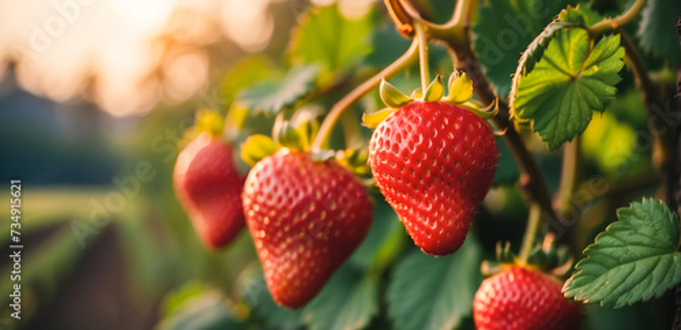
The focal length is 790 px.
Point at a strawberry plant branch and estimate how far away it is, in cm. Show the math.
Position in the image: (511, 132)
Opposite edges: (454, 40), (553, 220)
Size in pixels = √((553 − 454)² + (220 − 40)²) = 205 px
True size ≈ 5.6 cm
Distance = focal length × true size / size in pixels = 790 × 5.6 / 205 = 21.6 cm
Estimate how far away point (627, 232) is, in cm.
17.8
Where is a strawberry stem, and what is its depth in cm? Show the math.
Position in the image: (361, 93)
Opposite edges: (312, 145), (417, 42)
Size in pixels = √((417 − 312)² + (145 − 42)²) = 147 px
True size ≈ 4.2 cm
Distance = focal length × true size / size in pixels = 790 × 4.2 / 147 = 22.6 cm
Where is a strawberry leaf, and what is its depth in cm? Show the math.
Position in the image: (569, 85)
Opposite edges: (534, 130), (613, 36)
Size in pixels = √((613 − 534)² + (130 − 36)²) = 123 px
True size ≈ 2.8 cm
Distance = focal length × true size / size in pixels = 790 × 2.8 / 123 = 18.0 cm
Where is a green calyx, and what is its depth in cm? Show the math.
Position in the image: (429, 96)
Opposite edges: (362, 116), (495, 102)
Size in pixels = √((495 − 362)² + (116 − 102)²) = 134 px
True size ≈ 3.3 cm
Distance = focal length × true size / size in pixels = 790 × 3.3 / 134 = 19.5 cm
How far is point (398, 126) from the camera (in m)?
0.196
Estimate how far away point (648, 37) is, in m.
0.208
